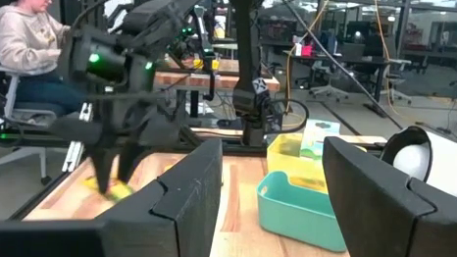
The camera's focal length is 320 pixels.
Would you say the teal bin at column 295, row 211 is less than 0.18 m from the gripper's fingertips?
no
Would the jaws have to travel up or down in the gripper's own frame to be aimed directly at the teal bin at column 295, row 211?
down
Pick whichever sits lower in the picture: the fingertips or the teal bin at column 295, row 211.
the teal bin at column 295, row 211
